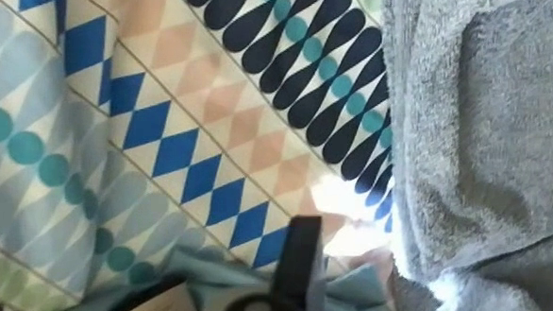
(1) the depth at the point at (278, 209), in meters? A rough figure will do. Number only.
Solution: 0.50
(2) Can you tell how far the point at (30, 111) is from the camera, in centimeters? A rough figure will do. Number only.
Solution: 38
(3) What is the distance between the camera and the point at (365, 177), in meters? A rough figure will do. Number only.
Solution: 0.53
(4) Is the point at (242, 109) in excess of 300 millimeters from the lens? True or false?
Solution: true
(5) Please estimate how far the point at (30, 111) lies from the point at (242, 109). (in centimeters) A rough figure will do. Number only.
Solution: 14
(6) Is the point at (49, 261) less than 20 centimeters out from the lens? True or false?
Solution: false
